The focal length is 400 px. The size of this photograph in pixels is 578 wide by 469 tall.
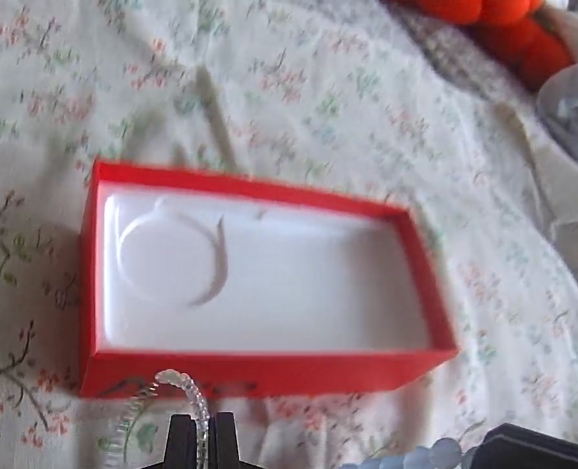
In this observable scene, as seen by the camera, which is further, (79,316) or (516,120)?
(516,120)

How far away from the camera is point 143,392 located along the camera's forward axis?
19.2 cm

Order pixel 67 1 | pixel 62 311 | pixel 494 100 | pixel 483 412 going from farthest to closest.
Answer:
pixel 494 100 → pixel 67 1 → pixel 483 412 → pixel 62 311

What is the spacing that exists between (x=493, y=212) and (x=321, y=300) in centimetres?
33.4

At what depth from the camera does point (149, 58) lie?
14.43 inches

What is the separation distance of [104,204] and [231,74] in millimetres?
246

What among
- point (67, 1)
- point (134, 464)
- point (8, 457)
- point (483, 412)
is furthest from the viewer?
point (67, 1)

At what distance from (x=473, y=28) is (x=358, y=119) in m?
0.524

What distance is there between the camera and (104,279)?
0.610 ft

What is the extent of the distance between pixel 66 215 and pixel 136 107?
123 millimetres

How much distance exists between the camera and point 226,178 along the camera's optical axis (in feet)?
0.747

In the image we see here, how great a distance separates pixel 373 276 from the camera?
0.256 m

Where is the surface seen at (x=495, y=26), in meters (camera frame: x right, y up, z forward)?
(0.401, 0.396, 0.778)

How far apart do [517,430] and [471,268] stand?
0.265 metres

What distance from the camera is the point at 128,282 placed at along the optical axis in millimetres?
196

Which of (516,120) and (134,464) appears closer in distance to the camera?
(134,464)

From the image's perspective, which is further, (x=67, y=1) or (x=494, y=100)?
(x=494, y=100)

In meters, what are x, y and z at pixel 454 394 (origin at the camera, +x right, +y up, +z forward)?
(0.112, -0.101, 0.288)

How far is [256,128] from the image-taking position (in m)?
0.364

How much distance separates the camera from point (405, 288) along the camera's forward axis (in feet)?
0.853

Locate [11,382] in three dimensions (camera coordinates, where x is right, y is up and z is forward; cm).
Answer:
(-11.7, -6.1, 17.0)

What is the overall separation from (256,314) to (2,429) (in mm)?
123

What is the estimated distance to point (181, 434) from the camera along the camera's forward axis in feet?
0.336
